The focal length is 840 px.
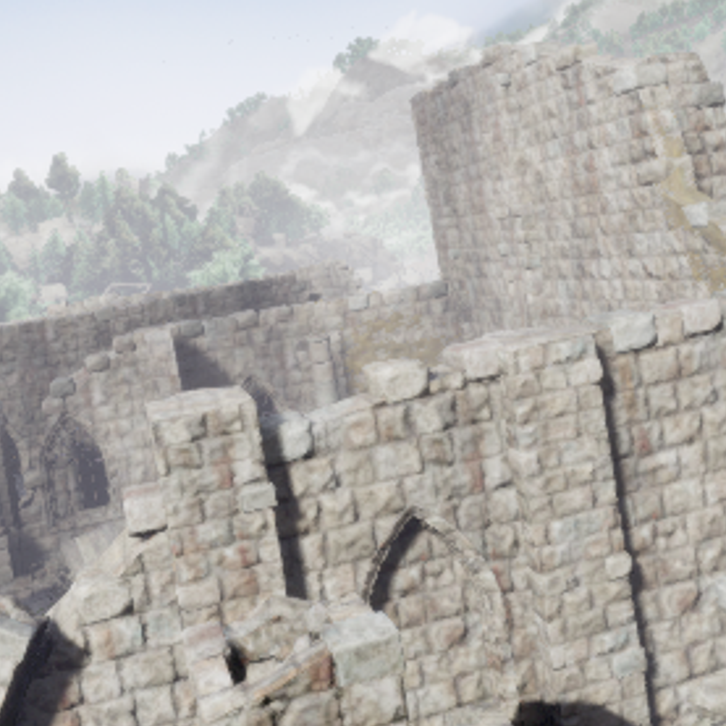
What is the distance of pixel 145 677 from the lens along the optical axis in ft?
34.7

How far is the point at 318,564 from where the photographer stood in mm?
11095

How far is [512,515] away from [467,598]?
4.39 feet

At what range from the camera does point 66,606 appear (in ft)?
35.0

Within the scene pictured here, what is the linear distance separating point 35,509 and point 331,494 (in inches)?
608

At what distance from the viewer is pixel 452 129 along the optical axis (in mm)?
24830

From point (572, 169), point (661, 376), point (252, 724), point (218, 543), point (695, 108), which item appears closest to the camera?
point (252, 724)

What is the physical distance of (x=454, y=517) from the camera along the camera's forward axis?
11.6 metres

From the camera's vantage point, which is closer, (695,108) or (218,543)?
(218,543)

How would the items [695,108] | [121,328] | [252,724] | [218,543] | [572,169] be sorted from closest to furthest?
[252,724]
[218,543]
[695,108]
[572,169]
[121,328]

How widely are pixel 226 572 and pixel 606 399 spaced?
569 cm

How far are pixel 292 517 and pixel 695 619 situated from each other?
6.18 meters

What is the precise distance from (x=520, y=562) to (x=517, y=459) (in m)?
1.50

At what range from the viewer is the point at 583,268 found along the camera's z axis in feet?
64.6

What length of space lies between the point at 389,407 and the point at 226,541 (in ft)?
8.75

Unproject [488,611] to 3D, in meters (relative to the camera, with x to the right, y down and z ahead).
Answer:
(1.66, 3.33, 11.94)

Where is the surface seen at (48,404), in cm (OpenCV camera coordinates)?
(-891, 113, 2330)

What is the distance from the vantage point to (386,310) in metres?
26.0

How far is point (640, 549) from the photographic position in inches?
489

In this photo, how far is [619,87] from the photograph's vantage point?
662 inches

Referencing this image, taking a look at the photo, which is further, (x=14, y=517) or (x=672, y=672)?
(x=14, y=517)

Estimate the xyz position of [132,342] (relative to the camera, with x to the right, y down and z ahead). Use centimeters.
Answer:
(-669, -65, 2381)

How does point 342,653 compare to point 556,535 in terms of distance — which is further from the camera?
point 556,535
